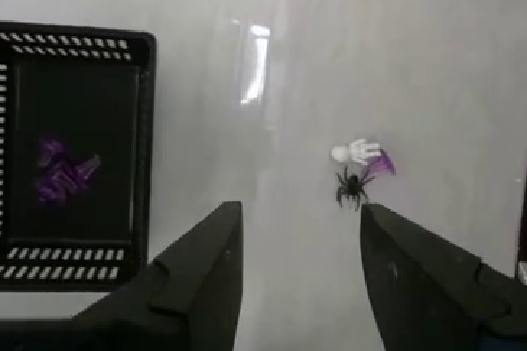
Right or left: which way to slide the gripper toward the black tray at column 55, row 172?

Looks like left.

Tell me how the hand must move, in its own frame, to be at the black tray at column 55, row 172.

Move 6.0 in to the left, 2.9 in down and 7.7 in forward.

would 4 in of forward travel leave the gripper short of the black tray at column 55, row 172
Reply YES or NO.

YES

